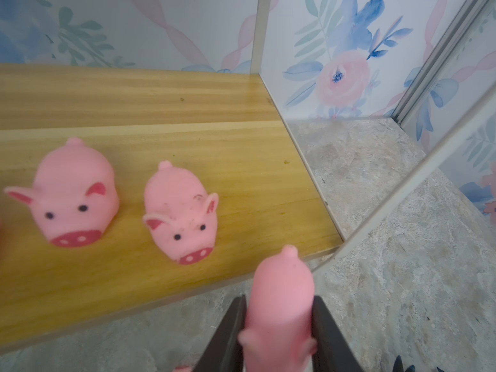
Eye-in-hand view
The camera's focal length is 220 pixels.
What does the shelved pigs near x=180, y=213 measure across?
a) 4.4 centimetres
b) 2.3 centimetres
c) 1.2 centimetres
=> a)
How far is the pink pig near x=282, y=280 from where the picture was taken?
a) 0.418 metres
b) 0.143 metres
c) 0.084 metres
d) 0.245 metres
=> c)
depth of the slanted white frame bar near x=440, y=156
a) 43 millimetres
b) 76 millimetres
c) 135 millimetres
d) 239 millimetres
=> b)
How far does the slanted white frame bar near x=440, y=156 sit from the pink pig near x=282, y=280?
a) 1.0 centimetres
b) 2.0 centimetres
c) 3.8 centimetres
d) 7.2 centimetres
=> d)
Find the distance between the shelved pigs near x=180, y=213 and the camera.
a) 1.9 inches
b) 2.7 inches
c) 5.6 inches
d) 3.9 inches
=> d)
